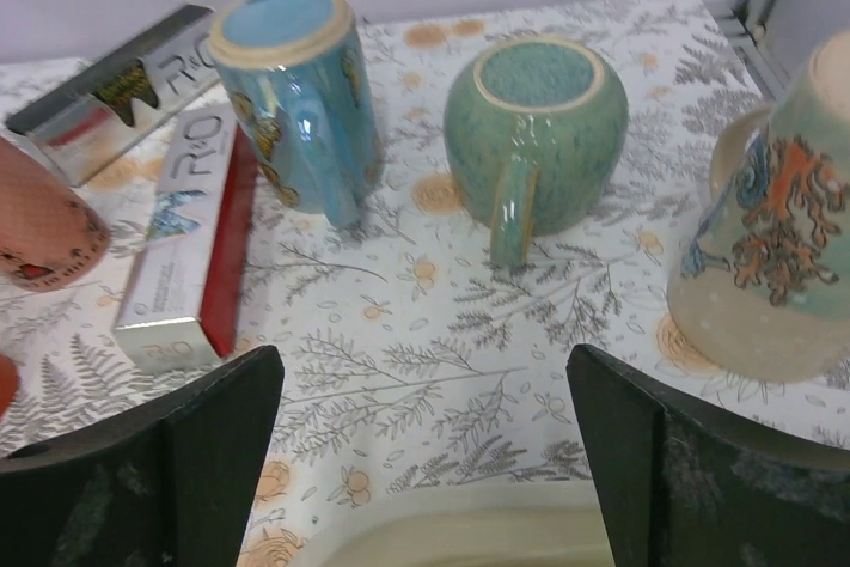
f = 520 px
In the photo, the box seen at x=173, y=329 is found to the left of the gripper.
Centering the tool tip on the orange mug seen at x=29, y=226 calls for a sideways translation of 0.24 m to the left.
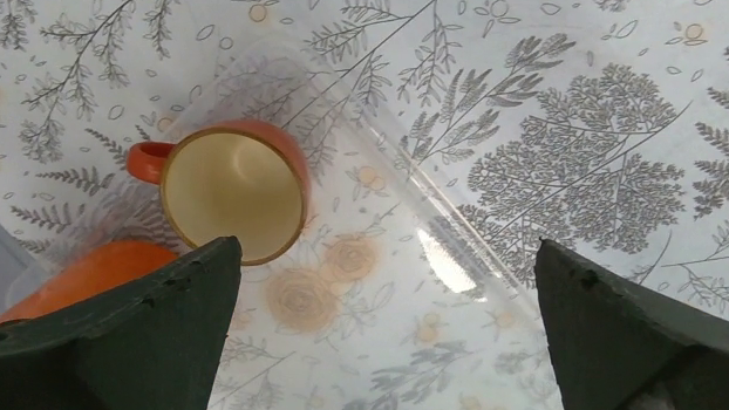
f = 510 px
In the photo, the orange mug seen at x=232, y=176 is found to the left of the gripper.
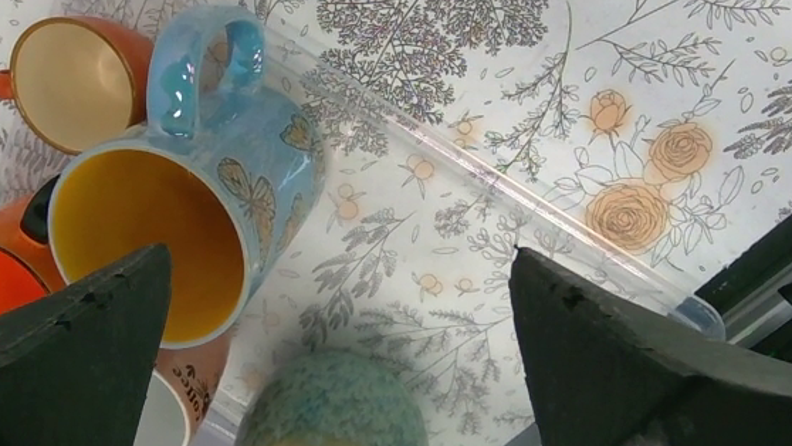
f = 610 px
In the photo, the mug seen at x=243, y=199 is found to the left of the gripper.
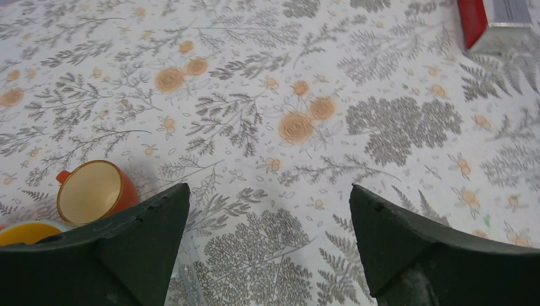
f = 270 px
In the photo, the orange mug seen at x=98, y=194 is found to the left of the gripper.
